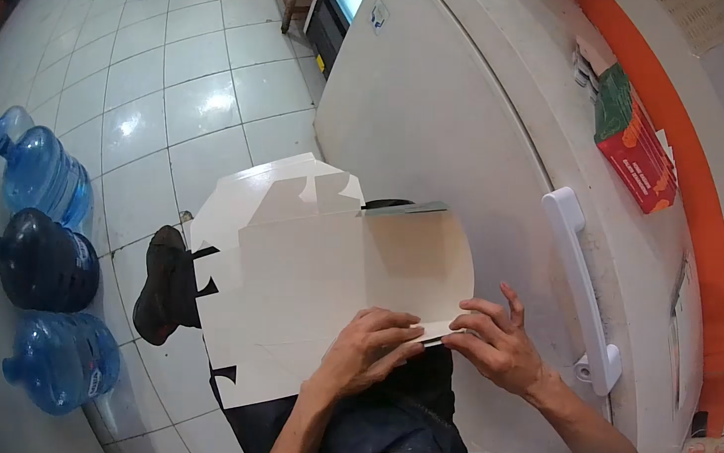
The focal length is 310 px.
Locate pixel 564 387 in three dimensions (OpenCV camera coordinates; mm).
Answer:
(249, 200, 280)

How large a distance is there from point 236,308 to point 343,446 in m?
0.24

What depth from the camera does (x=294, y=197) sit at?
0.41m

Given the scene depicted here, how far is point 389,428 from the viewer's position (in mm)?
332

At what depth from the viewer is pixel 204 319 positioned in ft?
1.30

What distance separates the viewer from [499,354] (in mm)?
290

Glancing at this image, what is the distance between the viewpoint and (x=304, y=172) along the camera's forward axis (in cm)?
42.1

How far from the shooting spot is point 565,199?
29.6 cm

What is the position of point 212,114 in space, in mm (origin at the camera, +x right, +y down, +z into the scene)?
(-575, -427, 1006)

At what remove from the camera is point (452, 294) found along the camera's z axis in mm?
413

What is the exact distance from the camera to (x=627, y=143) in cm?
27.9

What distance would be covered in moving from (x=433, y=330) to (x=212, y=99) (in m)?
1.13

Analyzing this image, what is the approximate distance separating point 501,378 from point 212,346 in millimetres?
394

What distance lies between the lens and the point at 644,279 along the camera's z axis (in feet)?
0.96

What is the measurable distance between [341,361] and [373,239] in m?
0.17

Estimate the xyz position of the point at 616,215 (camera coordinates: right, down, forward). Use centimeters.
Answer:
(33.4, -2.1, 29.9)

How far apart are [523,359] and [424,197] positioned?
0.36 meters
